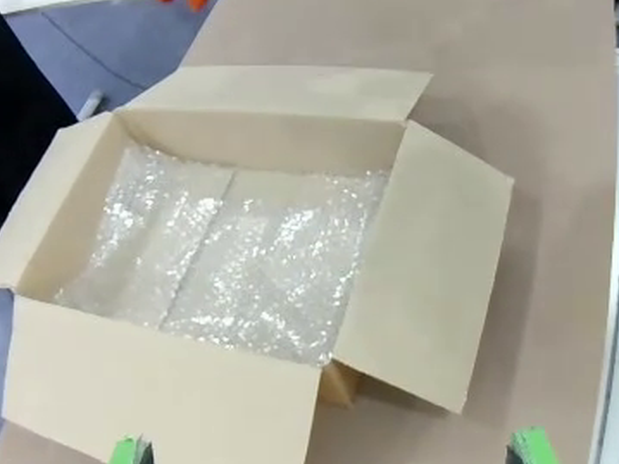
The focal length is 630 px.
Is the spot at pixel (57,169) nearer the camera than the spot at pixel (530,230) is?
no
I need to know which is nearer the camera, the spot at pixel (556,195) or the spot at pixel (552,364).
spot at pixel (552,364)
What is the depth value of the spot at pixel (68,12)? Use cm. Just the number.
291.0
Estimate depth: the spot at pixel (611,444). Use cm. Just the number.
58.9
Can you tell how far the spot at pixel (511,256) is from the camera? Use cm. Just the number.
58.4
